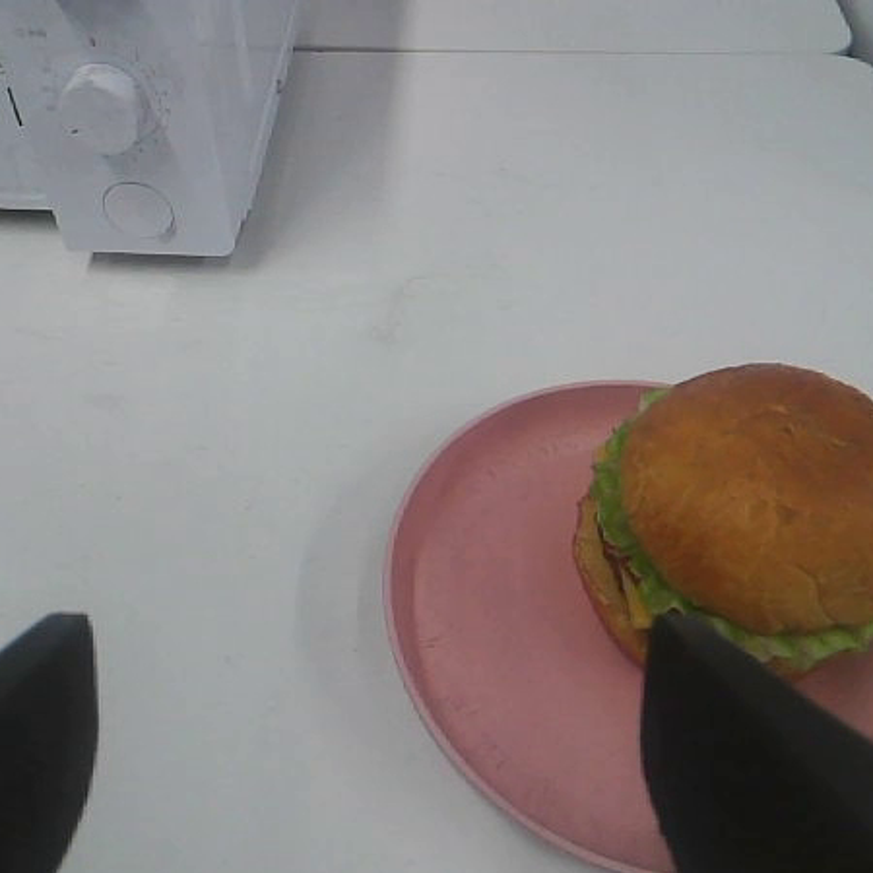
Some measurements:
In this image, is the round pink plate located at (501, 641) less than 600 mm from the tips of the fingers?
yes

How far ahead of the fingertips is the burger located at (765, 507), measured along the gripper's pointing direction? [millimetres] No need to be exact.
181 mm ahead.

Would the gripper have to move left or right to meet the burger located at (765, 507)?
I'm going with right.

